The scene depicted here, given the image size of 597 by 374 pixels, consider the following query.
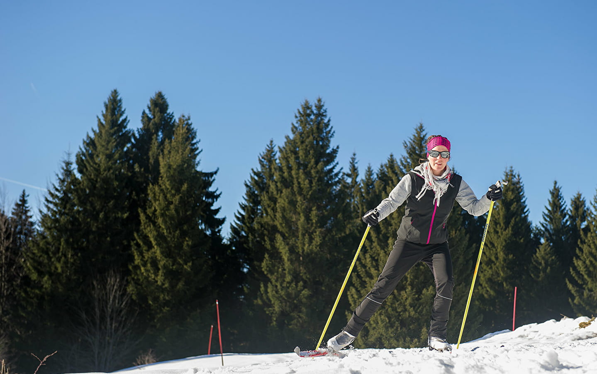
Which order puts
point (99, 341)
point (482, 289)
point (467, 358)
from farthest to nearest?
point (482, 289) → point (99, 341) → point (467, 358)

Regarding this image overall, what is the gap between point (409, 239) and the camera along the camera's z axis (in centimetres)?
480

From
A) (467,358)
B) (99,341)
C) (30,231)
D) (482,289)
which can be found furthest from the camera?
(482,289)

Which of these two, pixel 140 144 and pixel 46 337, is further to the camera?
pixel 140 144

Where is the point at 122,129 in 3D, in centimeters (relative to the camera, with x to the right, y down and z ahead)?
(-1248, -405, 3434)

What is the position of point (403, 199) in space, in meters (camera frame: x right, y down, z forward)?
(1.06, 0.13, 4.88)

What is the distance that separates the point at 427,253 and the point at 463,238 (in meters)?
20.8

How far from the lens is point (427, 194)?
4.77 metres

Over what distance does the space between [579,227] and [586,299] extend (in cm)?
716

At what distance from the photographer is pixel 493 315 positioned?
3256 centimetres

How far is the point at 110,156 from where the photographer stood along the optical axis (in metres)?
31.0

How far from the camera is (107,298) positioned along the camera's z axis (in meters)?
22.3

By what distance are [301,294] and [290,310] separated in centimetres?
101

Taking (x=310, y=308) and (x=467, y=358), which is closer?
(x=467, y=358)

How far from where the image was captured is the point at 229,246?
90.8 feet

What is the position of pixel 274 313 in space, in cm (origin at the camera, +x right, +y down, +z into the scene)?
(-115, 611, 2348)

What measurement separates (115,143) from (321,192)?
15280 mm

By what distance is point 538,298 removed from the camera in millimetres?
33906

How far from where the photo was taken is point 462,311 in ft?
76.8

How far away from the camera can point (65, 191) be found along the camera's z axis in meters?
24.3

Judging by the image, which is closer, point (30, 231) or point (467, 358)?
point (467, 358)

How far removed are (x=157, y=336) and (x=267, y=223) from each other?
25.4 ft

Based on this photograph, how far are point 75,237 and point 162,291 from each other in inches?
203
